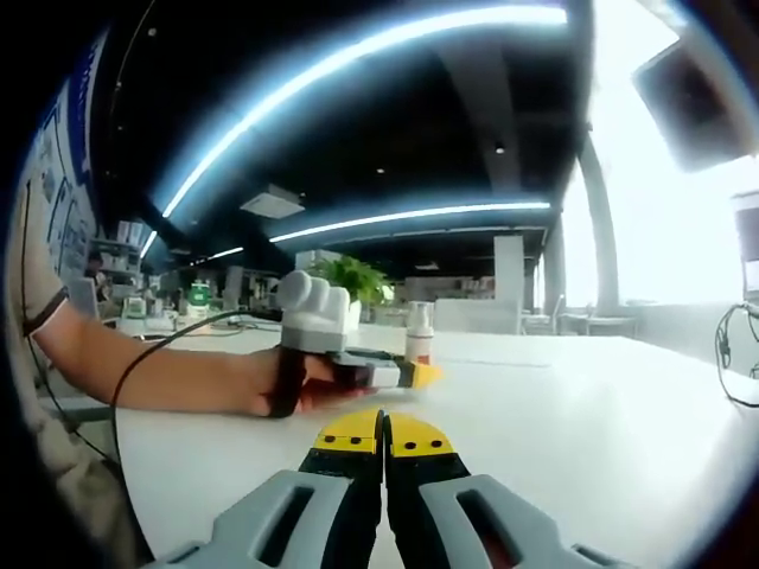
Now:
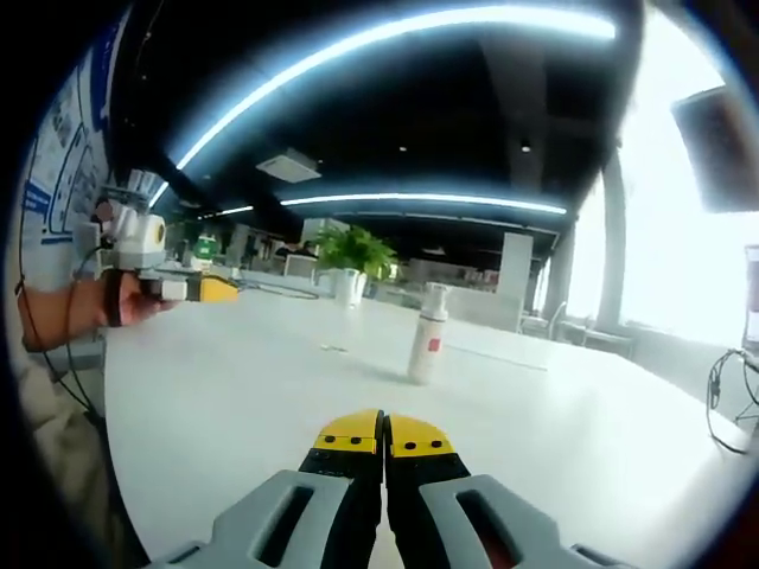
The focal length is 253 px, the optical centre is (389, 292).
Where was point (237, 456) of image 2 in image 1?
[244, 484]
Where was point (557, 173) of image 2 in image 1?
[535, 169]
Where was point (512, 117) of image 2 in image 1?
[482, 122]
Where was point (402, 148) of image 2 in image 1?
[380, 170]
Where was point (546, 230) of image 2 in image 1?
[533, 227]
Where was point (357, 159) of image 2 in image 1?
[338, 187]
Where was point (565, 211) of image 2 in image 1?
[549, 205]
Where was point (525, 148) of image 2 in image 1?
[500, 150]
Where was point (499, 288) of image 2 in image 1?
[497, 292]
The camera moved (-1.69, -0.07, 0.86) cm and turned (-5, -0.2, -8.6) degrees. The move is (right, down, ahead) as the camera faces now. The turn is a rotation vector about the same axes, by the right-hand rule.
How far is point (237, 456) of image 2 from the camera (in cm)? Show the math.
Match in image 1: (244, 484)
Lens distortion: too large to triangulate
Depth by eye ≈ 9.9 cm
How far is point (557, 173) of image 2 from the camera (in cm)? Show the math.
Match in image 1: (535, 169)
Lens distortion: too large to triangulate
Depth by eye ≈ 246.3 cm
